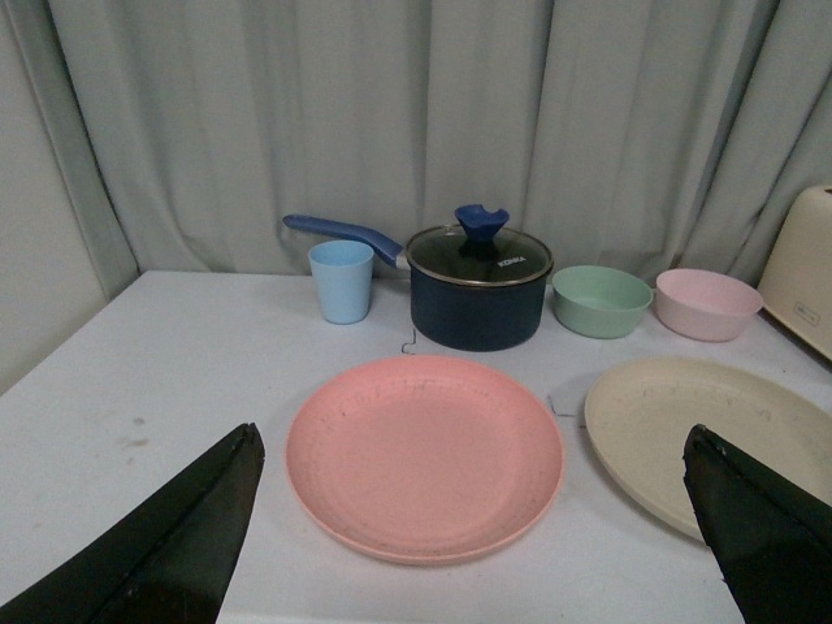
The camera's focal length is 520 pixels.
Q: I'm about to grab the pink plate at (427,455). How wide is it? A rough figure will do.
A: 22 cm
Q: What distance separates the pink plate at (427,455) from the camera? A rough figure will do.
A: 44 cm
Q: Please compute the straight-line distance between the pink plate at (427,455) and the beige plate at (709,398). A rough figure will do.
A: 29 cm
